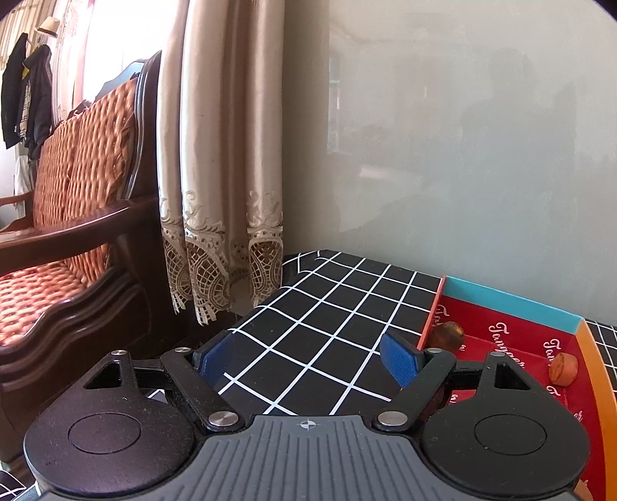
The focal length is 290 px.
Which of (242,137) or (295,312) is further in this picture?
(242,137)

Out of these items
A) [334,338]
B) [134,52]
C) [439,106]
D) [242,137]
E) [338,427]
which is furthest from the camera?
[134,52]

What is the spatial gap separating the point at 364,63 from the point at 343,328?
38.3cm

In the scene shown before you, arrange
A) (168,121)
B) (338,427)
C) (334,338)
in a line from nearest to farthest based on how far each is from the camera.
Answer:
(338,427)
(334,338)
(168,121)

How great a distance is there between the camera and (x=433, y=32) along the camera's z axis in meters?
0.286

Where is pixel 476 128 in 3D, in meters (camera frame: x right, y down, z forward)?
(0.233, -0.190, 0.318)

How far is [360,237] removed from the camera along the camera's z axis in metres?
0.471

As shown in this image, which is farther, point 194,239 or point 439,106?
point 194,239

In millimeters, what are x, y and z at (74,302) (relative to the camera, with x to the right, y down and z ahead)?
(-453, 71, 421)

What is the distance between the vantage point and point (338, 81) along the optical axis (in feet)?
1.283

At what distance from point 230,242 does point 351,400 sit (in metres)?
0.350

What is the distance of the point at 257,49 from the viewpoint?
33.8 centimetres

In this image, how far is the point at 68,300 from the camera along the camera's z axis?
41.3 cm

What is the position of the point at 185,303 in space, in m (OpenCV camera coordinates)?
(-0.218, 0.068, 0.479)

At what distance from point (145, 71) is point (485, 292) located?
25.89 inches

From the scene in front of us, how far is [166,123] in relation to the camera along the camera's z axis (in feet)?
1.185

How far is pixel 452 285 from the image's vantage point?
0.253 metres

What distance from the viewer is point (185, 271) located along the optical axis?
45.9cm

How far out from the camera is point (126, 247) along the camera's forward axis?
47.3 centimetres

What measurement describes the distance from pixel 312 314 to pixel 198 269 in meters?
0.231

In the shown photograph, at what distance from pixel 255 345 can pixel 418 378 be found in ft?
0.620

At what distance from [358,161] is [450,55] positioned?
0.751 ft
